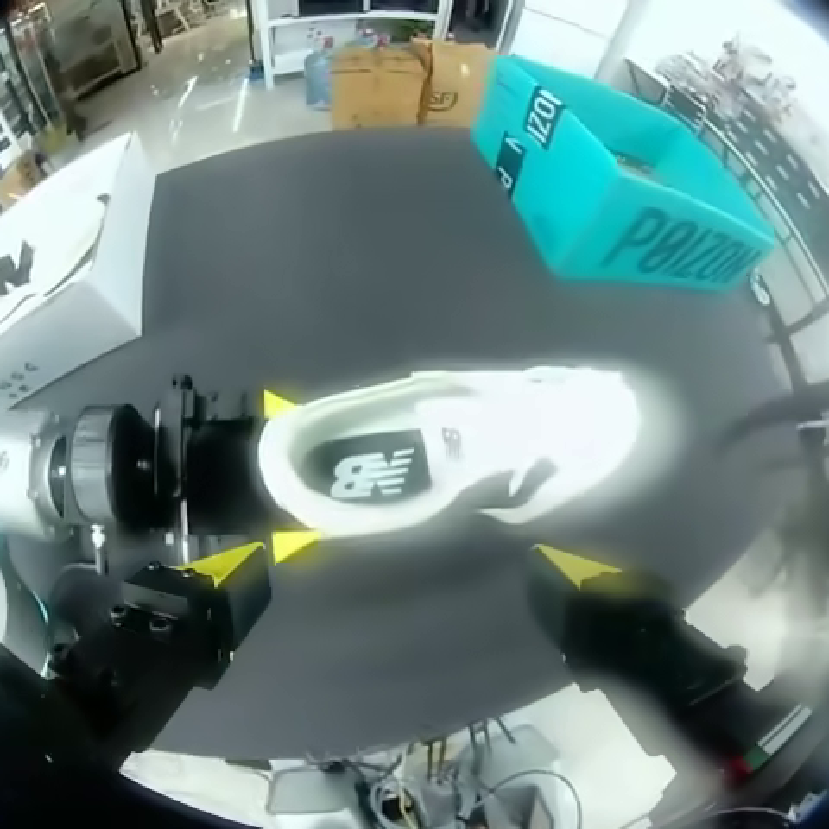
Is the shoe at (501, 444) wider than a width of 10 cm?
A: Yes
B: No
B
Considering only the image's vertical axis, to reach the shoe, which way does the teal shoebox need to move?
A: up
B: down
B
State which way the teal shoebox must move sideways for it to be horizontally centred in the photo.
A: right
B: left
B
